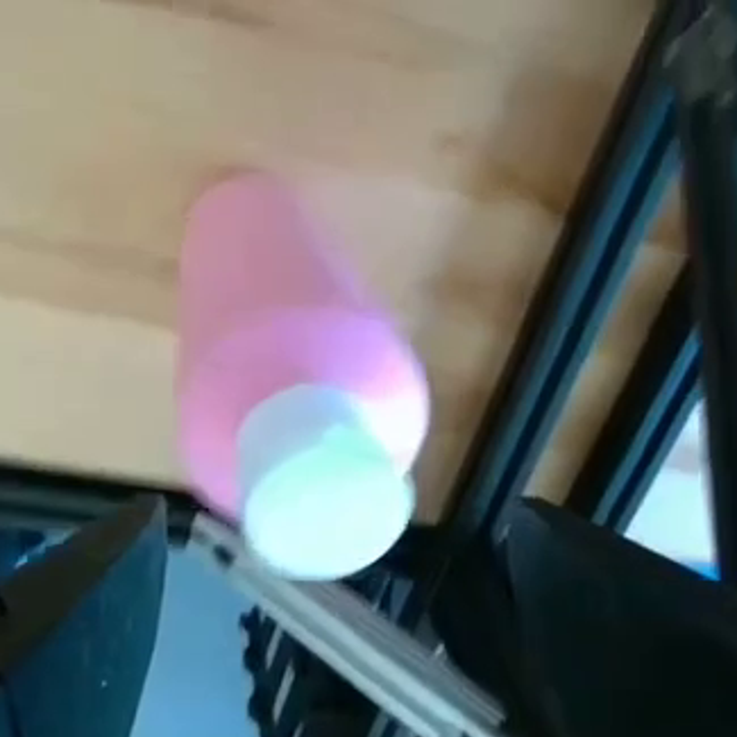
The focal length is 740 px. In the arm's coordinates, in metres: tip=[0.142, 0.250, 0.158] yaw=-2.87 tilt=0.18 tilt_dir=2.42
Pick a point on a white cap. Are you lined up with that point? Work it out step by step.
White cap: at (323, 484)
Where the gripper would land: (338, 492)
Gap right in the image ≈ -0.002 m
Gap up in the image ≈ 0.001 m
Image right, in the arm's axes = (cos(yaw), sin(yaw)) = (cos(-2.87), sin(-2.87)) = (-0.963, -0.268)
Image up, in the arm's axes = (-sin(yaw), cos(yaw)) = (0.268, -0.963)
Move = gap right × image right + gap up × image up = -0.002 × (-0.963, -0.268) + 0.001 × (0.268, -0.963) = (0.002, 0.000) m
Target = tip + move = (0.142, 0.250) + (0.002, 0.000) = (0.144, 0.250) m
Distance to move = √(0.002² + 0.000²) = 0.002 m
Lined up (within 0.02 m)? 0.002 < 0.02, so yes
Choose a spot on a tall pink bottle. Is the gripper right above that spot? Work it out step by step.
Tall pink bottle: at (305, 386)
Where the gripper would land: (338, 492)
Gap right in the image ≈ -0.003 m
Gap up in the image ≈ 0.008 m
Image right, in the arm's axes = (cos(yaw), sin(yaw)) = (cos(-2.87), sin(-2.87)) = (-0.963, -0.268)
Image up, in the arm's axes = (-sin(yaw), cos(yaw)) = (0.268, -0.963)
Move = gap right × image right + gap up × image up = -0.003 × (-0.963, -0.268) + 0.008 × (0.268, -0.963) = (0.005, -0.007) m
Target = tip + move = (0.142, 0.250) + (0.005, -0.007) = (0.147, 0.243) m
Distance to move = √(0.005² + (-0.007)²) = 0.009 m
Lined up (within 0.02 m)? 0.009 < 0.02, so yes
